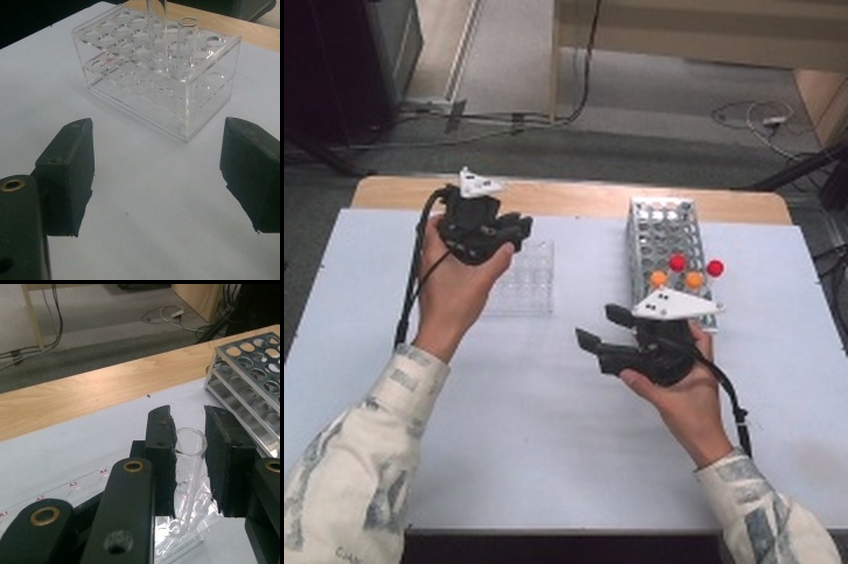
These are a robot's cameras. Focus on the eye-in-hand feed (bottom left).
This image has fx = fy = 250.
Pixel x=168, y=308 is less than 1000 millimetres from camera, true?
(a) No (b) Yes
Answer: (a)
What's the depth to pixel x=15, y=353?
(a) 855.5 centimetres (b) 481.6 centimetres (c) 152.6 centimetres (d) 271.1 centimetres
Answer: (c)
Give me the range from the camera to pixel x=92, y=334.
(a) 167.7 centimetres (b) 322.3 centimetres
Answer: (a)
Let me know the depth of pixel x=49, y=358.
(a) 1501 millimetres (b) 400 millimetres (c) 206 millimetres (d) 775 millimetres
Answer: (a)
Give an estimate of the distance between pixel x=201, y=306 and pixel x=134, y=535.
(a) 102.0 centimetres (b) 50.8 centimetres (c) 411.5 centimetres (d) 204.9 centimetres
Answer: (d)
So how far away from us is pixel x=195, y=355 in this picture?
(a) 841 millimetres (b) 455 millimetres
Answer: (b)
